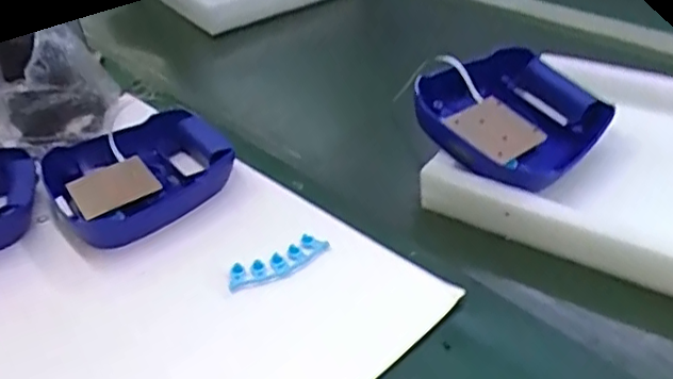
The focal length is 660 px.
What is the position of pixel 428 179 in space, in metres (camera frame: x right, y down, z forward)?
(0.088, -0.010, 0.634)

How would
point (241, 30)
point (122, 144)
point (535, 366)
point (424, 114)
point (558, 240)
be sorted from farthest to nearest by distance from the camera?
point (241, 30), point (122, 144), point (424, 114), point (558, 240), point (535, 366)

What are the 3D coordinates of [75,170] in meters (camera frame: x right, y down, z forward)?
(-0.270, -0.019, 0.686)

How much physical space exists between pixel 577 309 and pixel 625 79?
31.8 cm

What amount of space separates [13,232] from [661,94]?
2.222 feet

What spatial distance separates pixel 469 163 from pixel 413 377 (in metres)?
0.219

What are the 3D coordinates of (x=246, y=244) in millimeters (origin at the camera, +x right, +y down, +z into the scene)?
(-93, 56, 684)

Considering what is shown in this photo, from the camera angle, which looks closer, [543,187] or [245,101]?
[543,187]

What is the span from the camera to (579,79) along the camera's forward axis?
715 mm

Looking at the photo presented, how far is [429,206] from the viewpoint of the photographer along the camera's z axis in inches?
25.15

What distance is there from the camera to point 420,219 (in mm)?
644

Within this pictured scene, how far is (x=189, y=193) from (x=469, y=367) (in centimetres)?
31.4

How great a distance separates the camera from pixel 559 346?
506 millimetres

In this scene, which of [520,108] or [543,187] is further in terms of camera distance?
[520,108]

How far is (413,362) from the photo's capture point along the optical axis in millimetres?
499

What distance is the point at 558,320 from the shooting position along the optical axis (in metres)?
0.533

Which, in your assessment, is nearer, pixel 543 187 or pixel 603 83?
pixel 543 187

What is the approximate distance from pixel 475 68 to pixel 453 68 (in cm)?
3.1

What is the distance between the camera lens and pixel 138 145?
2.601 ft

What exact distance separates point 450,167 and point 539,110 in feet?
0.451

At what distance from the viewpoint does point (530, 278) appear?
23.02 inches

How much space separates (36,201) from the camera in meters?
0.661

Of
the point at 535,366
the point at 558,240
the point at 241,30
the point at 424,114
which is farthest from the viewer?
the point at 241,30
